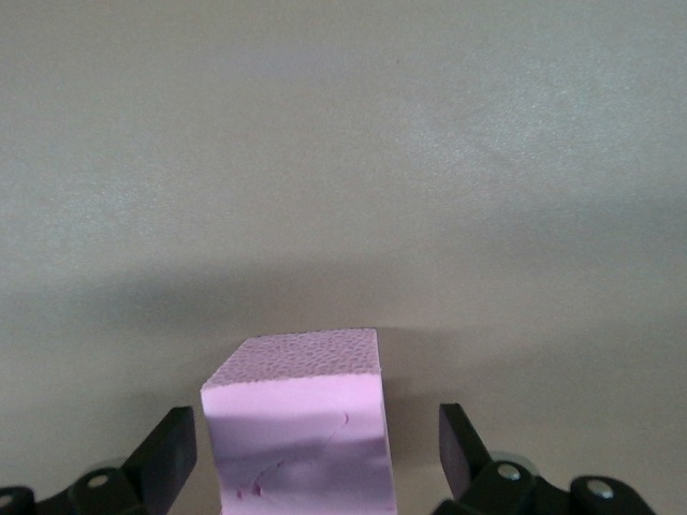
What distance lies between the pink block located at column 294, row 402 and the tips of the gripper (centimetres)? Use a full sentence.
The distance separating the pink block located at column 294, row 402 from the fingertips is 3.4 centimetres.
